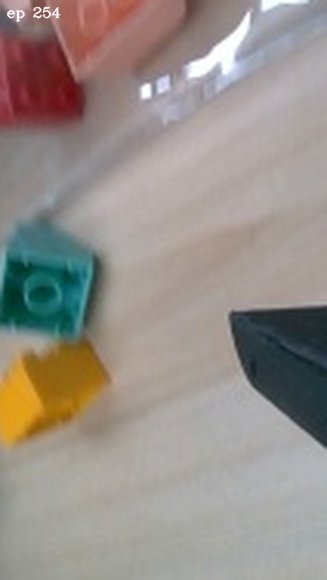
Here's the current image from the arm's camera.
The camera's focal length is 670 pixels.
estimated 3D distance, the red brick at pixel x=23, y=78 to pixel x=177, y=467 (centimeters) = 14.7
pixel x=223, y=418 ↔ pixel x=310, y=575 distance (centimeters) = 5.3
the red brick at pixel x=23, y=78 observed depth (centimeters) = 23.0
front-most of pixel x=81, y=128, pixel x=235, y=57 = pixel x=235, y=57
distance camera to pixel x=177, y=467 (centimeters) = 25.1
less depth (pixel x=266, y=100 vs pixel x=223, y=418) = pixel x=266, y=100
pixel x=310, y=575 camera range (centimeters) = 22.1
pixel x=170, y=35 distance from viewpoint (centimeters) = 21.6
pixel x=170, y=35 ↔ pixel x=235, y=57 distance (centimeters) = 2.8
